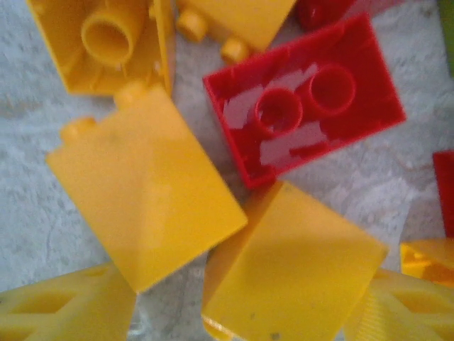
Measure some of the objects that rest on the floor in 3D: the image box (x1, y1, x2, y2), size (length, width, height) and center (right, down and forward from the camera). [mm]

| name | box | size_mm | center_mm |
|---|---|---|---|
| red toy block | [204, 14, 406, 188] | [47, 31, 23] | [21, -19, 85] |

